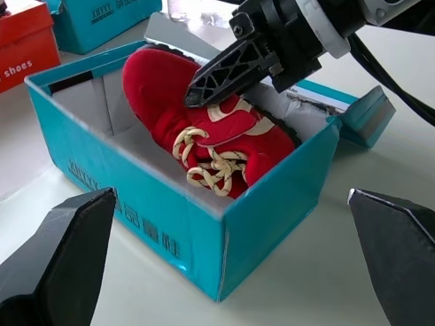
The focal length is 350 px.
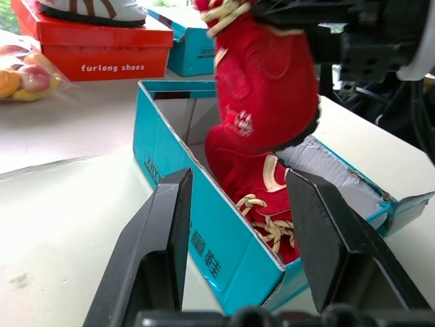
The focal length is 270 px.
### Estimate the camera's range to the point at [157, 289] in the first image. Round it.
about 22 cm

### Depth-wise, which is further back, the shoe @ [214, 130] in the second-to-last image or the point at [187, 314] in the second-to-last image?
the shoe @ [214, 130] in the second-to-last image

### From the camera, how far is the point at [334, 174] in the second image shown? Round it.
about 27 cm

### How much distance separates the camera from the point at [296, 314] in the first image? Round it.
about 21 cm

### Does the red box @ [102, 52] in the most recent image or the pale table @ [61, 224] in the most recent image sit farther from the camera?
the red box

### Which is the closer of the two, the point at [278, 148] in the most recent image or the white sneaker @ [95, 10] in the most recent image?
the point at [278, 148] in the most recent image

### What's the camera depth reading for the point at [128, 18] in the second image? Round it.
about 42 cm

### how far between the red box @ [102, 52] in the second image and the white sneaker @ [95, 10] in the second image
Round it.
about 6 cm

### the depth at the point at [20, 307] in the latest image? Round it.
about 17 cm

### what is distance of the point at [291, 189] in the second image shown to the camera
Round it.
about 10 cm

